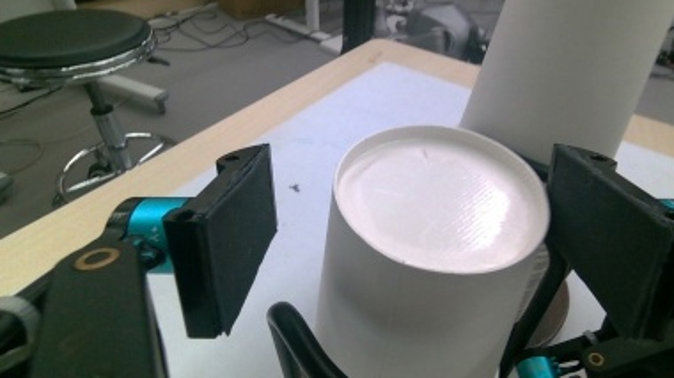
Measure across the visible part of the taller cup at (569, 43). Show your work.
Physical size ≈ 5.9 cm
Endpoints: (498, 16), (649, 74)
Size in pixels = √((649 - 498)² + (74 - 16)²) = 162 px
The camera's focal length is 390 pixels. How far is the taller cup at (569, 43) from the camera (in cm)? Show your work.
Distance = focal length × physical size / size in pixels = 390 × 5.9 / 162 = 14.2 cm
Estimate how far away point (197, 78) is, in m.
1.75
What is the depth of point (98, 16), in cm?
88.4
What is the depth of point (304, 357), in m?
0.09
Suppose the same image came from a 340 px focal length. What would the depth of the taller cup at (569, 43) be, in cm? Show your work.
Distance = focal length × physical size / size in pixels = 340 × 5.9 / 162 = 12.4 cm
